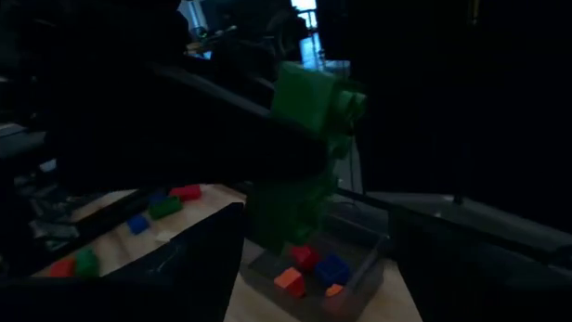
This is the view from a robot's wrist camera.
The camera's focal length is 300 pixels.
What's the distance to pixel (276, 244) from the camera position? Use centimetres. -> Around 10.5 cm.
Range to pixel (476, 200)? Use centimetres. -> Around 158.3 cm.
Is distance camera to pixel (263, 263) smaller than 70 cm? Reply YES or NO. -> YES.
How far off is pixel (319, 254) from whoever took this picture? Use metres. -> Around 0.413 m.
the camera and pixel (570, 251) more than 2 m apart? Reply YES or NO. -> NO.
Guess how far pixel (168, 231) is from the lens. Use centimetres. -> Around 57.8 cm.
